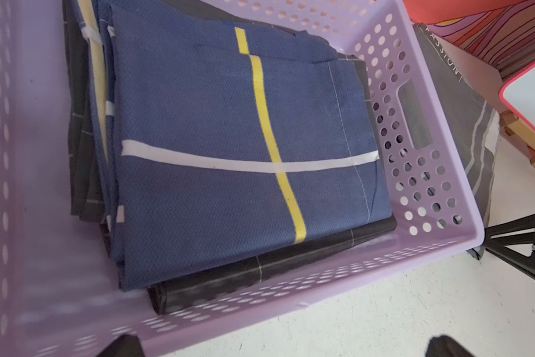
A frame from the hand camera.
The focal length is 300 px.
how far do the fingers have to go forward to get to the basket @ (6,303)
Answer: 0.038 m.
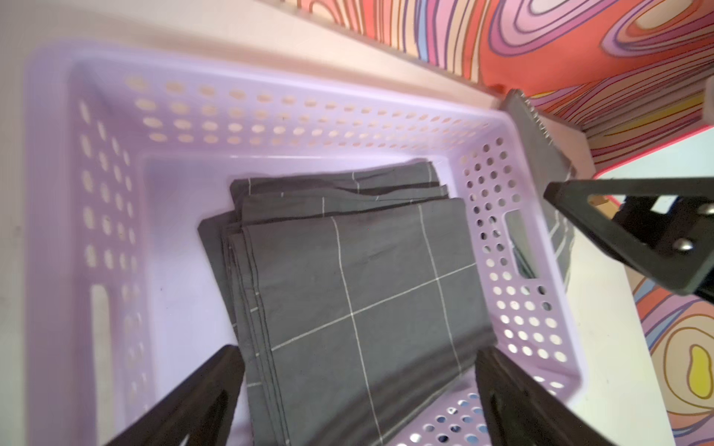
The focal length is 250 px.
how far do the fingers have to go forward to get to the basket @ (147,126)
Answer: 0.093 m.
